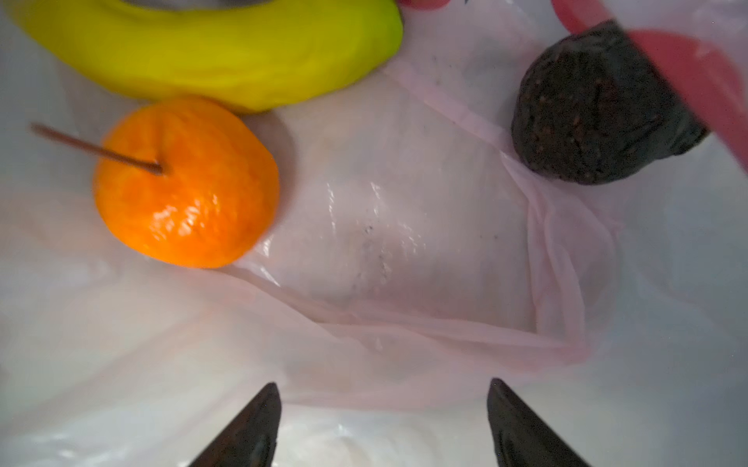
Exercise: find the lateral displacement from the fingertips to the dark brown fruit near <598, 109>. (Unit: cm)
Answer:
right 7.9
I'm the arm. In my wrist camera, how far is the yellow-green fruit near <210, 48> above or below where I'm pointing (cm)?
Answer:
up 10.4
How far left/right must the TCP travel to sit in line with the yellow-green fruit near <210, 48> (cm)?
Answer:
left 6.4
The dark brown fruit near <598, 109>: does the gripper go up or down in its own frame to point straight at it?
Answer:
up
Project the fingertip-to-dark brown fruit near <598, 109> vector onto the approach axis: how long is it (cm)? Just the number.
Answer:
4.2
